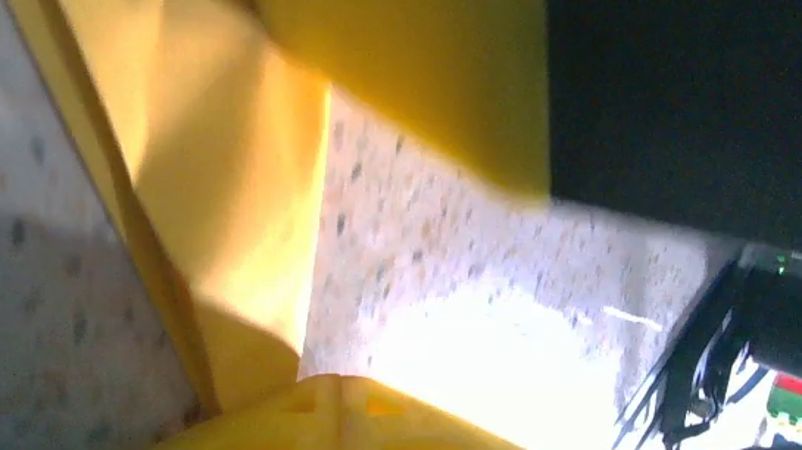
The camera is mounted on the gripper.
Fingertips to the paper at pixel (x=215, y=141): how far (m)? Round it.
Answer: I'd put it at 0.05m.
